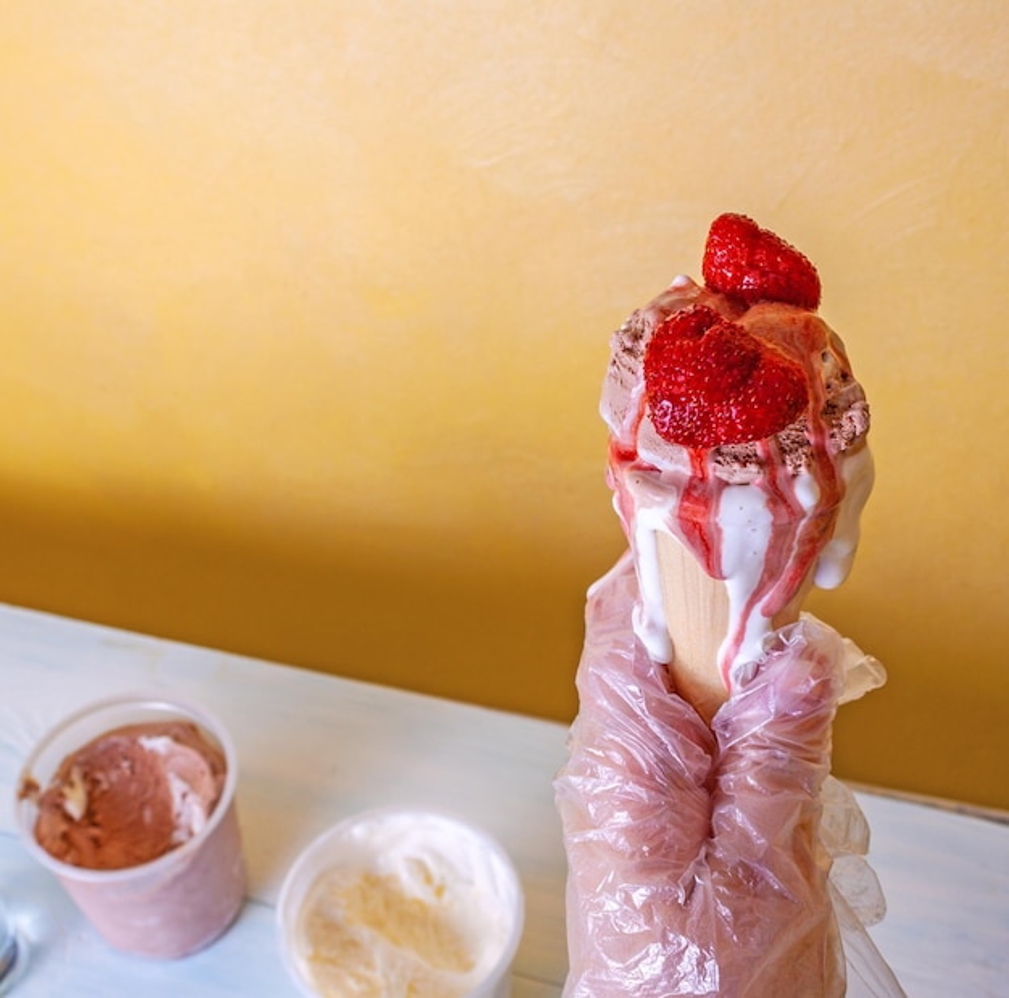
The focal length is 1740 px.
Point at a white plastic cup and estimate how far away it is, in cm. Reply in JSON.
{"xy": [166, 881], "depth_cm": 66.0}
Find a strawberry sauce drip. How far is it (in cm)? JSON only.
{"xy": [776, 487], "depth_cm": 45.0}
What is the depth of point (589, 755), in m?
0.544
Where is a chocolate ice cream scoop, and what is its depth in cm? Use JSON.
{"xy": [131, 795], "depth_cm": 68.9}
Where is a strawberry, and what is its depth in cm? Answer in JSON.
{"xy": [718, 381], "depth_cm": 43.5}
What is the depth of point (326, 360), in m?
0.796
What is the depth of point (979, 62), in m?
0.616
